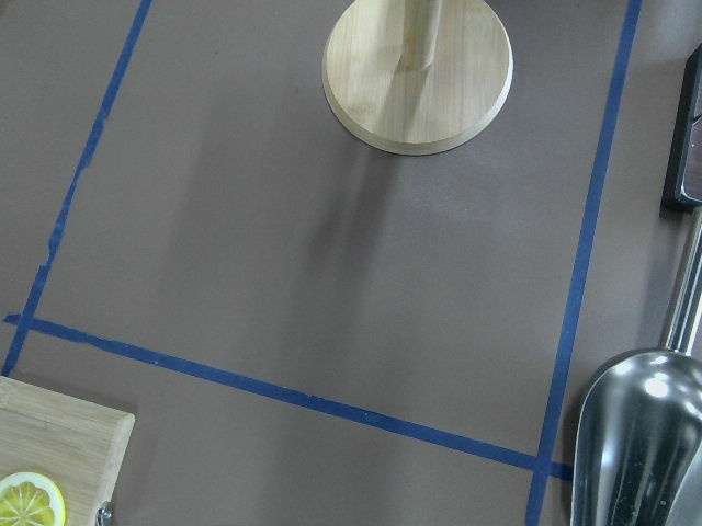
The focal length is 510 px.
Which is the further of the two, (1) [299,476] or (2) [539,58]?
(2) [539,58]

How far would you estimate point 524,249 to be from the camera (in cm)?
38.1

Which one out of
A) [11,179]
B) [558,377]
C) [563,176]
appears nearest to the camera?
[558,377]

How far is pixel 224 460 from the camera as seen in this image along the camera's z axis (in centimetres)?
36.8

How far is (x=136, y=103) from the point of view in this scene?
427 millimetres

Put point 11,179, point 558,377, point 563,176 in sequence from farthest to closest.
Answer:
point 11,179, point 563,176, point 558,377

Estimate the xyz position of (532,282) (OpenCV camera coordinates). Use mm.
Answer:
(133, 15, 376)

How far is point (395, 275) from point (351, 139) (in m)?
0.116

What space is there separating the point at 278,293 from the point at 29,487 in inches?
8.68

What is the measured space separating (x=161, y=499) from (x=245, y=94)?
32.0 cm

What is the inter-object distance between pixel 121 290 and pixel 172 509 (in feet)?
0.548

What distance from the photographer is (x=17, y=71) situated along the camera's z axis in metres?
0.442

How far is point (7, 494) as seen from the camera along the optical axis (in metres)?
0.355

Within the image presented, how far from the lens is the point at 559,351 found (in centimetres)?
36.5

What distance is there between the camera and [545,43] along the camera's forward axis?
41.1 centimetres

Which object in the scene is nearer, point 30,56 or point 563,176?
point 563,176

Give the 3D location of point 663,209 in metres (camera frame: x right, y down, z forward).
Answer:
(0.232, -0.039, 0.379)

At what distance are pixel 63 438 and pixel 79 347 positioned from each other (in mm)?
67

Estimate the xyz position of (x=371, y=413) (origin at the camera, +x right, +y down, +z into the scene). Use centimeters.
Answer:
(1.4, 11.0, 36.7)

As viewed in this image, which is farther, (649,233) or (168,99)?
(168,99)

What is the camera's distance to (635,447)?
32.8cm

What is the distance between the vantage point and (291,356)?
37.9 centimetres

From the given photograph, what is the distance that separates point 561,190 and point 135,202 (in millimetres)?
336
